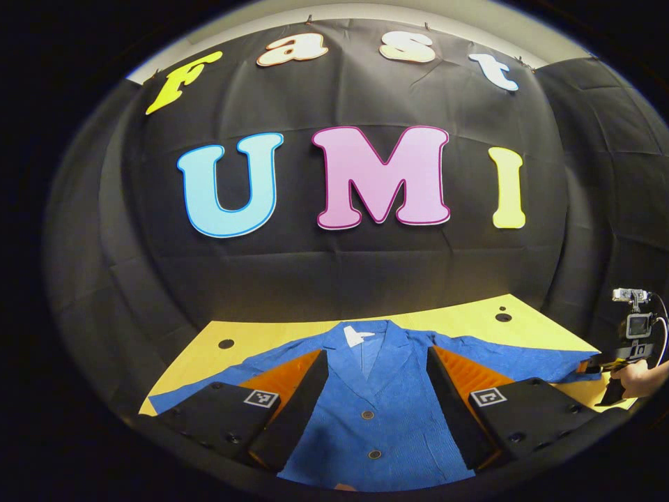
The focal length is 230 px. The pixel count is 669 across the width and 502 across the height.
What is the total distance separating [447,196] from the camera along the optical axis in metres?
0.583

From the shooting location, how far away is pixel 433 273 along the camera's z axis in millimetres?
662

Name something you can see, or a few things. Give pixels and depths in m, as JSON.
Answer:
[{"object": "tabletop", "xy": [226, 344], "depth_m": 0.589}, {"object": "yellow table", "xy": [459, 321], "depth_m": 0.577}, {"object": "blue button-front jacket", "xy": [375, 411], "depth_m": 0.299}]

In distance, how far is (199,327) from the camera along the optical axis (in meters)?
0.737

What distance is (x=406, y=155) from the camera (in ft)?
1.799

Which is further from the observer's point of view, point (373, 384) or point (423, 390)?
point (373, 384)

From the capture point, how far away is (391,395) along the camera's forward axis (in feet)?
1.099

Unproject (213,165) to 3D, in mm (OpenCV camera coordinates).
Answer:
(-367, -278, 543)

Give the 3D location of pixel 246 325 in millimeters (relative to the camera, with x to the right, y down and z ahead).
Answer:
(-322, 290, 709)

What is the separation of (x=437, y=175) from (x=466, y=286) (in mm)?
448

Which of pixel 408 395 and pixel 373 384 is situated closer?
pixel 408 395

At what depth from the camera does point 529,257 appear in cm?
62.8

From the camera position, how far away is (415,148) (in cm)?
54.0

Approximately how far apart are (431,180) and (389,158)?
0.138 m

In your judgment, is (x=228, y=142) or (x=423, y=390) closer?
(x=423, y=390)

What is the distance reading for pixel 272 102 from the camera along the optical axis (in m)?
0.511

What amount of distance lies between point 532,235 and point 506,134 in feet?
1.492

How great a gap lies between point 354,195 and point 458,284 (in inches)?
19.26
